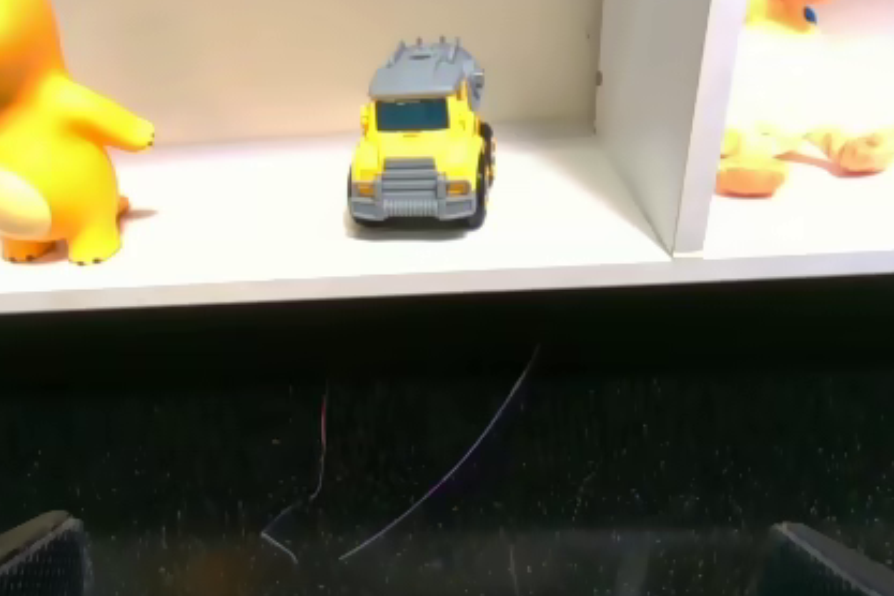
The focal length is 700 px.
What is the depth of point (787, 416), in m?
0.343
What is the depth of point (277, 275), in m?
0.308
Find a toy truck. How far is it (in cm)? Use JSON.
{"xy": [421, 179], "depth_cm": 30.6}
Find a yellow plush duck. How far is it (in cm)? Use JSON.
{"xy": [777, 123], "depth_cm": 33.8}
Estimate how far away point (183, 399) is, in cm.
40.1
